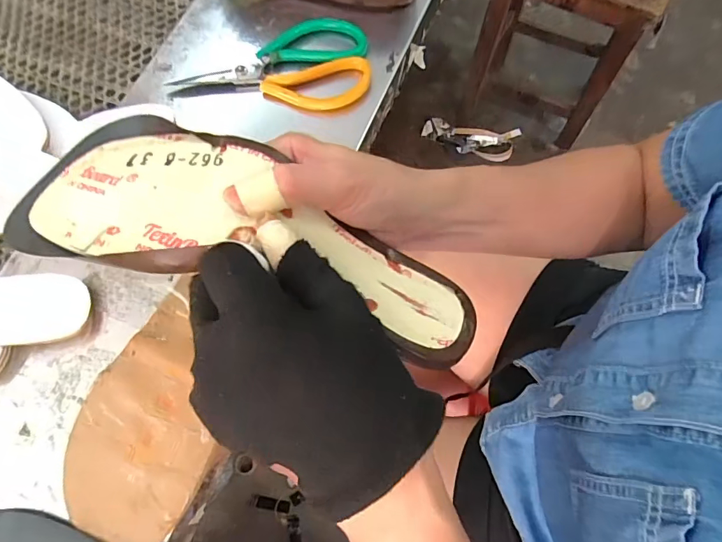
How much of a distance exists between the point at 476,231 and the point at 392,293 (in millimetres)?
76

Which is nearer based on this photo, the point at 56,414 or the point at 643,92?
the point at 56,414

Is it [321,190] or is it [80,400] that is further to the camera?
[80,400]

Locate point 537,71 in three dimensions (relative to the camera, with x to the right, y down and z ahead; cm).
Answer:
(48.3, -54.6, 121.3)

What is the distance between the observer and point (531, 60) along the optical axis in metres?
1.203

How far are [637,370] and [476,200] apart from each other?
0.411 feet

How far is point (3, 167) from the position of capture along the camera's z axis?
42.1cm

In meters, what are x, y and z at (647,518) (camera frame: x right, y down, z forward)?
(0.118, 0.102, 0.182)

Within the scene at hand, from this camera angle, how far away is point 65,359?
0.354 m

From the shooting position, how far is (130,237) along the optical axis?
204 millimetres

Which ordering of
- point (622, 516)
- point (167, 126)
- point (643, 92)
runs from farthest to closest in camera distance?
point (643, 92) > point (167, 126) > point (622, 516)

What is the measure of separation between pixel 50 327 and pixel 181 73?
26.3 centimetres

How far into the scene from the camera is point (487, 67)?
110.5cm

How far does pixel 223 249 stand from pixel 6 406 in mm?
295

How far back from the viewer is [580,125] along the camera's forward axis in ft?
3.476

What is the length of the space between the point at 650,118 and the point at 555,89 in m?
0.283

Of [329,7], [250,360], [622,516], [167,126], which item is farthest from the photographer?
[329,7]

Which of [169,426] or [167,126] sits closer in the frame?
[167,126]

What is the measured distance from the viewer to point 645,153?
31.2 centimetres

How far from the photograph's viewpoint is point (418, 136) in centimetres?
130.5

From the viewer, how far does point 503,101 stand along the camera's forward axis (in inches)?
48.59

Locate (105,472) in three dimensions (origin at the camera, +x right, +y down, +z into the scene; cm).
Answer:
(-18.3, 14.4, 32.5)

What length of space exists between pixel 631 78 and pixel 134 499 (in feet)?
4.790
